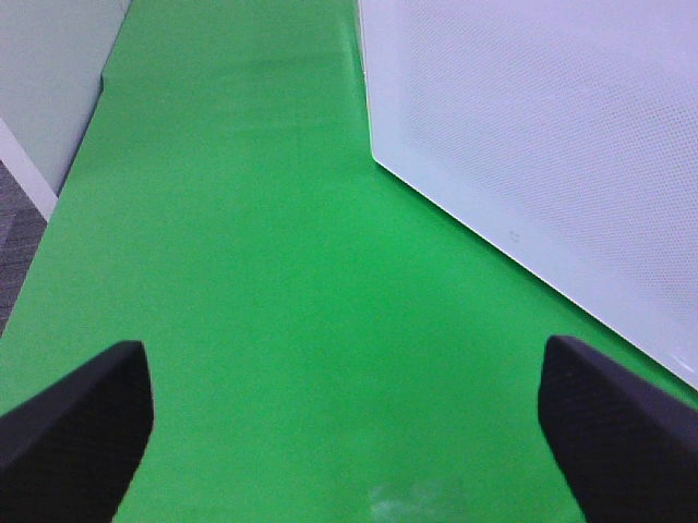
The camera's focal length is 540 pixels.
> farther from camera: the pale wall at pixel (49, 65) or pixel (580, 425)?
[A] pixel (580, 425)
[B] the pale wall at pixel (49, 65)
B
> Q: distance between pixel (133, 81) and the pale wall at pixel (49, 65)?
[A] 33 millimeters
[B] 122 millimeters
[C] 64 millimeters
B
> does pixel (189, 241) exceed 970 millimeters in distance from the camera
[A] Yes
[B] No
B
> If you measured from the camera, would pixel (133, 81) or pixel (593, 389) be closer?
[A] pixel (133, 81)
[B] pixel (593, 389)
B
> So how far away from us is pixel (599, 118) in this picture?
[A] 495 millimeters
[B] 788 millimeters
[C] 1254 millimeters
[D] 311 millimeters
D
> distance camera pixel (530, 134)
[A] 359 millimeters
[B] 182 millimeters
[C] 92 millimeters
A
